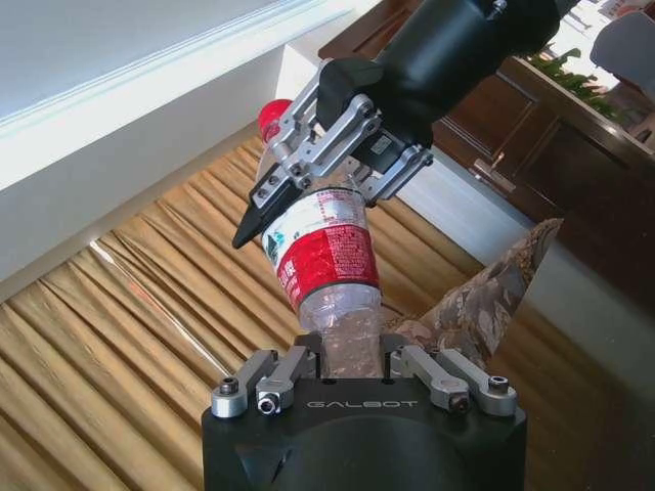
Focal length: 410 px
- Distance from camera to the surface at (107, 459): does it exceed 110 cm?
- yes
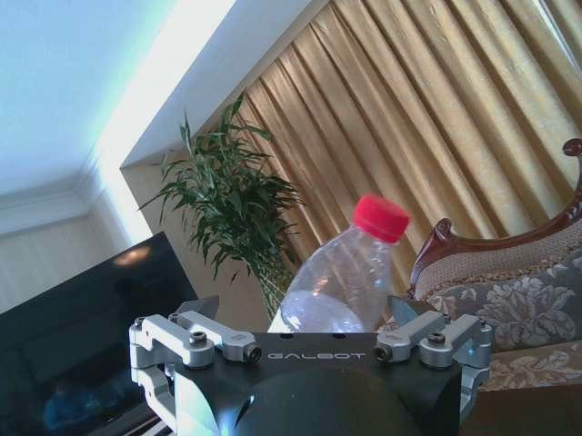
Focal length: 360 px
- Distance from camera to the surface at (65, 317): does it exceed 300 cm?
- no
